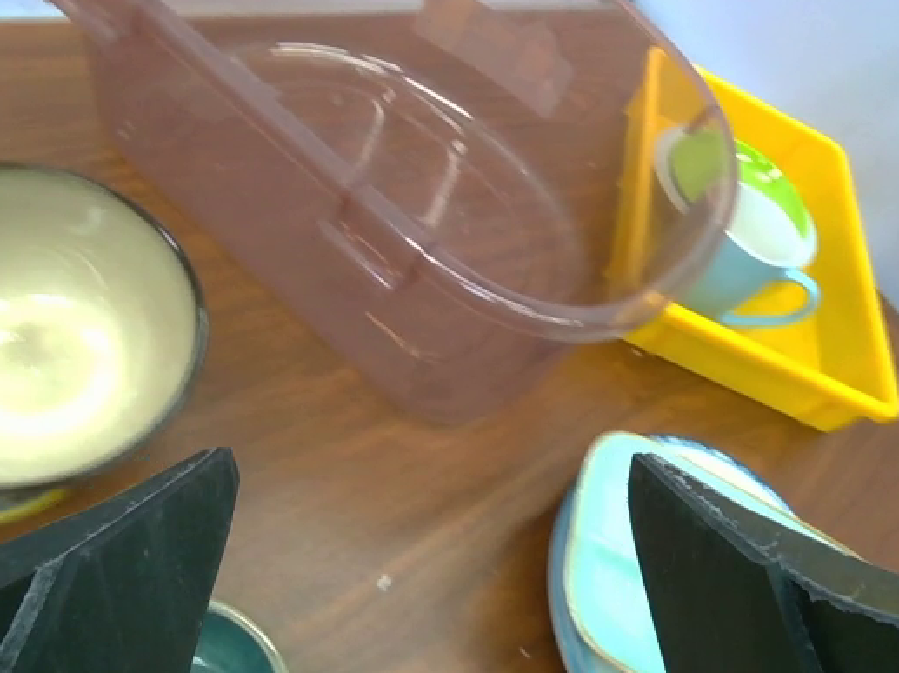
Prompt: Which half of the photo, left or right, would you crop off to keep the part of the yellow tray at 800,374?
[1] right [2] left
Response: [2] left

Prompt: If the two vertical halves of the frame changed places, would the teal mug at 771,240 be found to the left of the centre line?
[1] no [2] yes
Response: [2] yes

